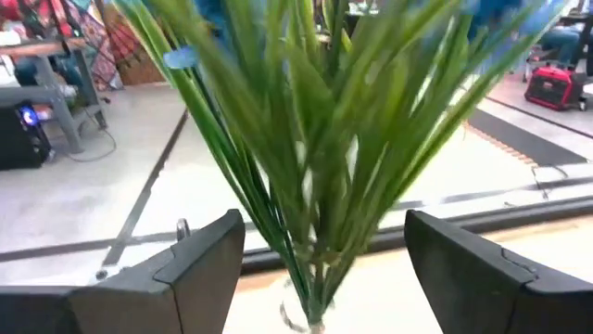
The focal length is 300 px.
Estimate the distance between the camera and point (82, 59). Roughly is fine.
Answer:
About 2.7 m from the camera.
Estimate the distance between the camera and point (470, 201). Roughly is fine.
Answer:
About 1.8 m from the camera.
Estimate the distance between the camera and point (566, 257). Roughly is fine.
Answer:
About 0.3 m from the camera.
Estimate the distance between the camera and point (93, 224). Roughly is fine.
Answer:
About 1.7 m from the camera.
Estimate the distance between the camera and point (41, 146). Roughly is fine.
Answer:
About 2.3 m from the camera.
Quick sanity check: point (328, 161) more than 0.04 m out from the camera? (Y/N)
Answer:
Y
